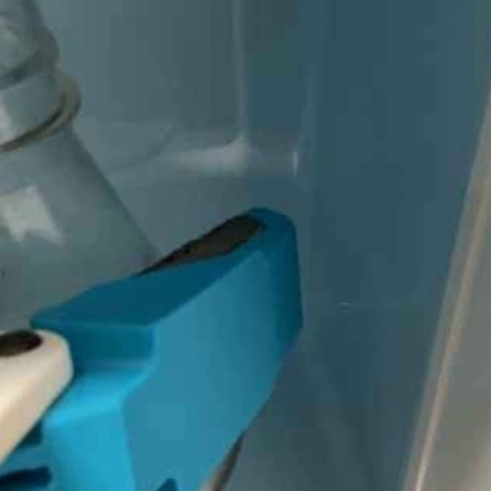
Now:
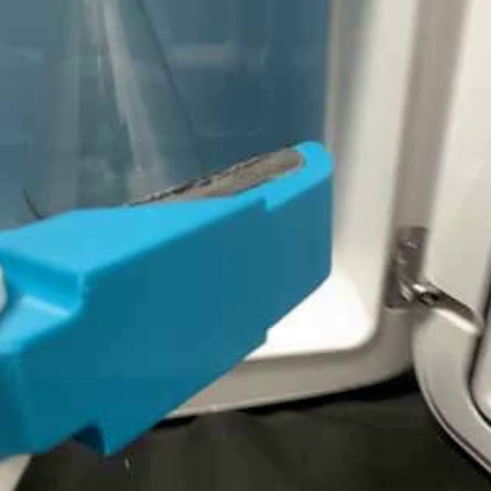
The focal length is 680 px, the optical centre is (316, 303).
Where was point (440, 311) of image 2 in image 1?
out of view
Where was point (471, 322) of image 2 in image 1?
out of view
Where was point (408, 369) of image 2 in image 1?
out of view
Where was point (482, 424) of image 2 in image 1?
out of view
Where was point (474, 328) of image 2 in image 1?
out of view
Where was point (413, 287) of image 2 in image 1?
out of view
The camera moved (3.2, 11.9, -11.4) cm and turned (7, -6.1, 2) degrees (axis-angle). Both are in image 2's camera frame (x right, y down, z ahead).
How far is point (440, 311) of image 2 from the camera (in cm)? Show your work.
Same point in image 1: out of view, so can't triangulate
Depth ≈ 24.0 cm
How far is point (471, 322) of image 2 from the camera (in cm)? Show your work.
Same point in image 1: out of view, so can't triangulate
Depth ≈ 22.9 cm
